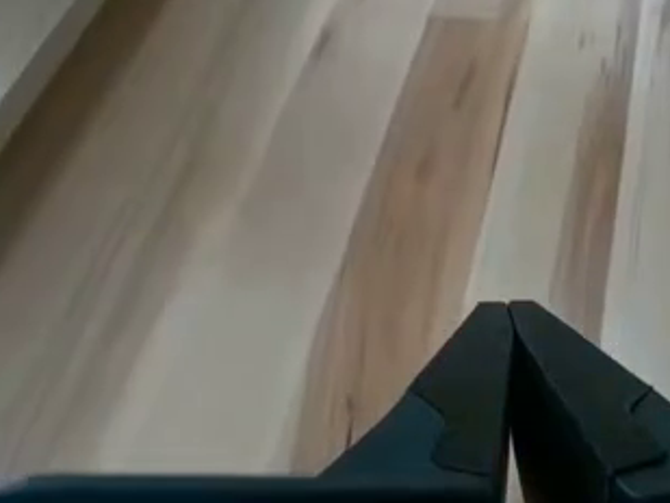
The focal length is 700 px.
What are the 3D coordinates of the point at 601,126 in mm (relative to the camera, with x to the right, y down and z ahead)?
(98, -46, 246)

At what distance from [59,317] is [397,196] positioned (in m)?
0.12

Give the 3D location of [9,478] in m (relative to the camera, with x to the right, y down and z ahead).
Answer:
(-0.094, 0.066, 0.227)

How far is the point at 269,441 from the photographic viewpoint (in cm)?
21.5

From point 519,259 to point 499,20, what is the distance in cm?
11.5

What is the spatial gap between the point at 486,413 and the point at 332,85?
23.1cm

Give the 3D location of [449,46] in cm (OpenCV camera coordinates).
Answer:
(4.7, -8.4, 28.1)

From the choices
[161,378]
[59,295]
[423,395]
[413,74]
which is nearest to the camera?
[423,395]

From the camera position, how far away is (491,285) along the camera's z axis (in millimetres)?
224

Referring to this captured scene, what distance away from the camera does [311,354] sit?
226 millimetres

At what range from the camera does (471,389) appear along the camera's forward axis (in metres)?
0.07

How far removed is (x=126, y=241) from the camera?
0.866 ft

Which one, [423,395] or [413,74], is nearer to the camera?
[423,395]

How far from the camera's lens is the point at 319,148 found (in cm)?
26.8

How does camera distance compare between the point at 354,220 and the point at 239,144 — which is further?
the point at 239,144

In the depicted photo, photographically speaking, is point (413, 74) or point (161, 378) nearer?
point (161, 378)

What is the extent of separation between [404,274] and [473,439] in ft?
0.56

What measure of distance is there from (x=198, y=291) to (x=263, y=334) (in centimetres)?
3.0

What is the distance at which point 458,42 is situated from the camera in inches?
11.10

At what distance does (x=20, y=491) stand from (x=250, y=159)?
0.24 m

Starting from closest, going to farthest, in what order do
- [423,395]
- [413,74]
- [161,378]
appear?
[423,395] → [161,378] → [413,74]

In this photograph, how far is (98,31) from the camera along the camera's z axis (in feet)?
1.07

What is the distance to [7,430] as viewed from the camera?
0.23 meters
